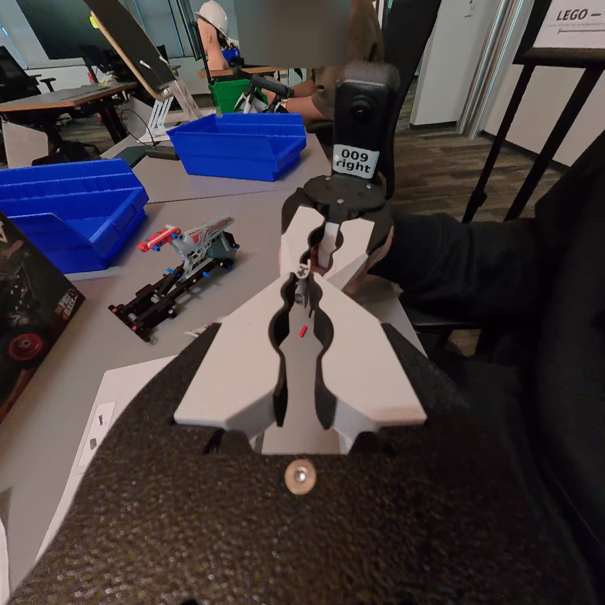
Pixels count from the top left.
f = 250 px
Operator: pixel x=489, y=2 further from lens than pixel x=277, y=362
Return a boolean.
Robot: True
Operator: Tell which is farther away: pixel x=35, y=493 or pixel x=55, y=106. Answer in a sentence.
Robot: In terms of distance to the camera, between pixel x=35, y=493 and pixel x=55, y=106 the larger belongs to pixel x=55, y=106.
Operator: Work out how far pixel x=575, y=287 is from the camera's viewpoint. Use centimeters. Answer in a sentence.
Robot: The image puts pixel x=575, y=287 at a depth of 21.3 cm.
Operator: Along the viewing direction, how far away is pixel x=559, y=93 (centimeters)? Answer in a sentence.
Robot: Relative to the camera, pixel x=559, y=93 sits at a depth of 209.6 cm.
Operator: Distance of pixel x=383, y=339 from the lens (centimeters)? Answer in a sentence.
Robot: Along the camera's viewing axis, pixel x=383, y=339 is 9.0 cm out.
Operator: need distance pixel x=559, y=93 to pixel x=277, y=362
Use centimeters. Answer in a sentence.
Robot: Measured point to point, pixel x=559, y=93 and pixel x=277, y=362 are 341.3 cm apart.
